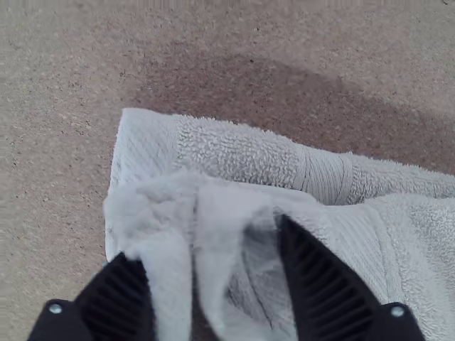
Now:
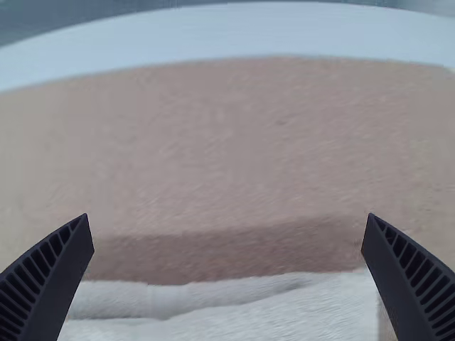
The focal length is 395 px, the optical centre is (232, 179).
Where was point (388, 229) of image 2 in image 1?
on the gripper
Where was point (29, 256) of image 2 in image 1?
on the gripper
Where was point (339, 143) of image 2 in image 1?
out of view
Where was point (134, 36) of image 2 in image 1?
out of view
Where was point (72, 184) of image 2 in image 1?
out of view
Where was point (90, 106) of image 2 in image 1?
out of view
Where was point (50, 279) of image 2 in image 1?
on the gripper
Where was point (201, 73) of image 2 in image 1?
out of view
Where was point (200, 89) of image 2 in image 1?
out of view
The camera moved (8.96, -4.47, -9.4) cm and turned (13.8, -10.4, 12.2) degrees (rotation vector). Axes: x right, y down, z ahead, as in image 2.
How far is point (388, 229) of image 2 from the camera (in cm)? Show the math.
Same point in image 1: it moves with the camera, so can't triangulate
Depth ≈ 12.3 cm
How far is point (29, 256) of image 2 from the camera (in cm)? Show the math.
Same point in image 1: it moves with the camera, so can't triangulate
Depth ≈ 9.8 cm
